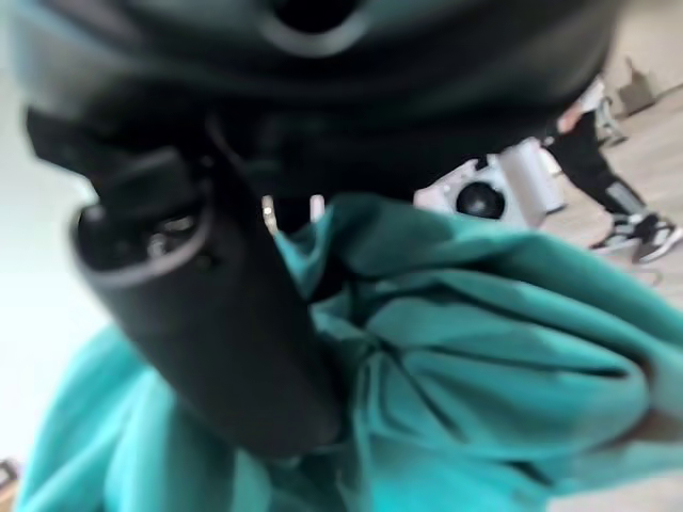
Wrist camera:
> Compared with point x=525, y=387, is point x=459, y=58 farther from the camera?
no
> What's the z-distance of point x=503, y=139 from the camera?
6.8 centimeters
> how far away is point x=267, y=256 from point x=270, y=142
2.2 centimeters
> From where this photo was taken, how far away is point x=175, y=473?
7.3 centimeters
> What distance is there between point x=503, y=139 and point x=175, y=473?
10.2 centimeters
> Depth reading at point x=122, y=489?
7.3 centimeters
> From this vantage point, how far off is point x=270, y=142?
6.3 centimeters
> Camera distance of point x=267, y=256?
6.4 centimeters
